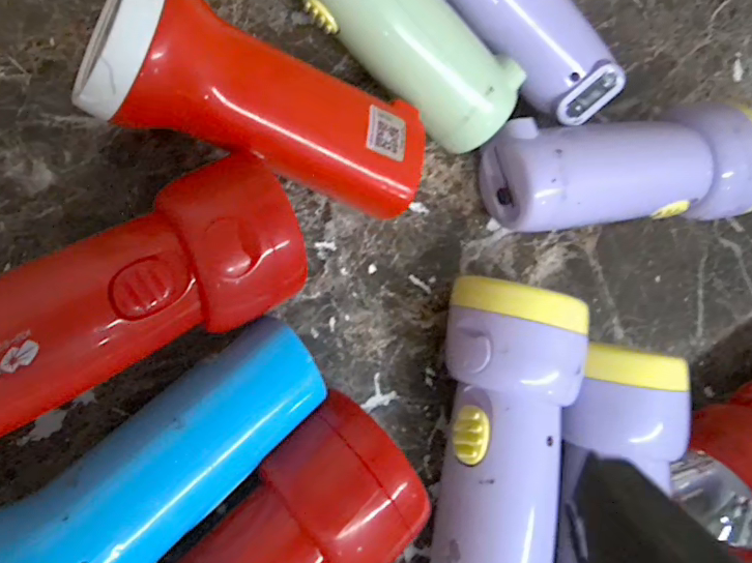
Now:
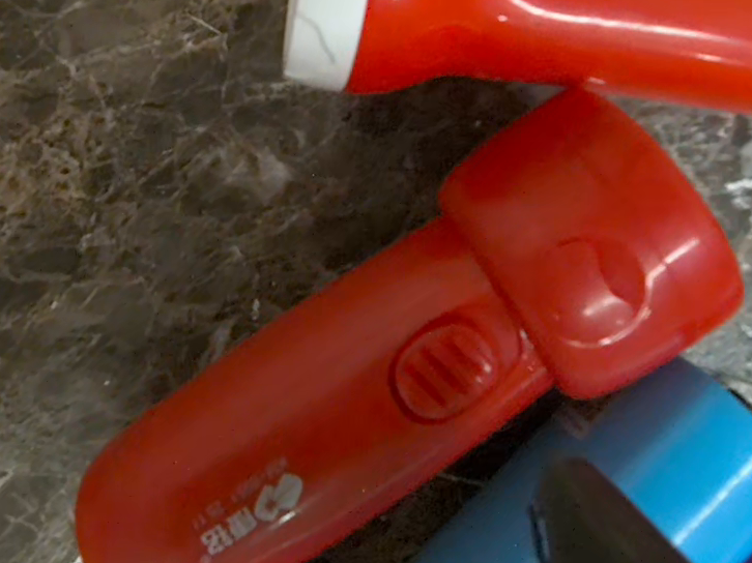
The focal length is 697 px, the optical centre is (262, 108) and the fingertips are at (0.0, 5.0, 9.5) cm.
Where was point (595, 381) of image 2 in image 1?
[225, 315]
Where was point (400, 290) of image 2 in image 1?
[125, 242]
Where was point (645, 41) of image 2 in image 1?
[280, 133]
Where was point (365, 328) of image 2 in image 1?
[98, 262]
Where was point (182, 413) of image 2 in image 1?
out of view
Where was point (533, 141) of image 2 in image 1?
[215, 173]
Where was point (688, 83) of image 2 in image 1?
[296, 163]
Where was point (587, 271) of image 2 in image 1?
[232, 236]
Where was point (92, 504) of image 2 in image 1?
out of view
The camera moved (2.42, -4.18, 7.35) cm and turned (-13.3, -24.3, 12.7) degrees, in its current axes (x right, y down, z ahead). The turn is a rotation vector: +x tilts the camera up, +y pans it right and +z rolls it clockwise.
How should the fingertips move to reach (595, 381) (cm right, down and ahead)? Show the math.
Match in image 1: (225, 315)
Lens distortion: small
Corrected for the turn = (225, 315) rotated by (13.3, 24.3, -12.7) degrees = (559, 125)
Shift in y = 125 − 381 = -256 px
Pixels from centre = 125 − 108 = 17 px
Depth = (focal length × move down − pixels from centre × move ahead) ÷ shift = (697 × (-4.18) − 17 × 7.35) ÷ (-256) = (-2913.46 − 124.95) ÷ (-256) = -3038.41 ÷ (-256) = 11.9 cm
Right of the camera ≈ 5.7 cm
Down from the camera ≈ 4.4 cm
From the fingertips = (right, down, depth) − fingertips = (5.7, 4.4, 11.9) − (0.0, 5.0, 9.5) = (5.7, -0.6, 2.4) cm
Between the fingers? no
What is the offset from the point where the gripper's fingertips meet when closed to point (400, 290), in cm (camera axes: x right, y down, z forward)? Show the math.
Match in image 1: (125, 242)
Lens distortion: small
Corrected for the turn = (125, 242) rotated by (13.3, 24.3, -12.7) degrees = (439, 72)
Shift in y = 72 − 290 = -218 px
Pixels from centre = 72 − 108 = -36 px
Depth = (focal length × move down − pixels from centre × move ahead) ÷ shift = (697 × (-4.18) − (-36) × 7.35) ÷ (-218) = (-2913.46 − (-264.6)) ÷ (-218) = -2648.86 ÷ (-218) = 12.2 cm
Right of the camera ≈ 2.4 cm
Down from the camera ≈ 3.0 cm
From the fingertips = (right, down, depth) − fingertips = (2.4, 3.0, 12.2) − (0.0, 5.0, 9.5) = (2.4, -2.0, 2.7) cm
Between the fingers? no
